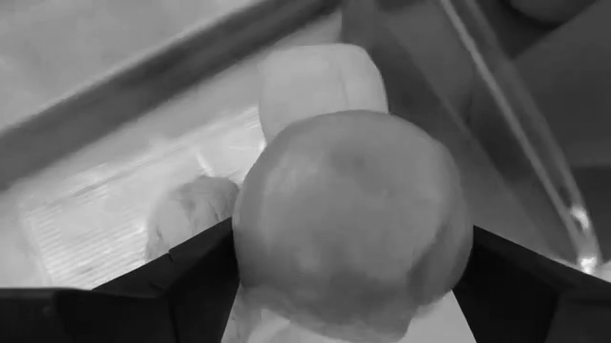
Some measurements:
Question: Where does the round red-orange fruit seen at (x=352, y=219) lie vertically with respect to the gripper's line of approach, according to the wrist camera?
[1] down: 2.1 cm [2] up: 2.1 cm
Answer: [2]

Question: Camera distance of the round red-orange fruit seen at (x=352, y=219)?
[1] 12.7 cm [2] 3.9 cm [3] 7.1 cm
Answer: [3]

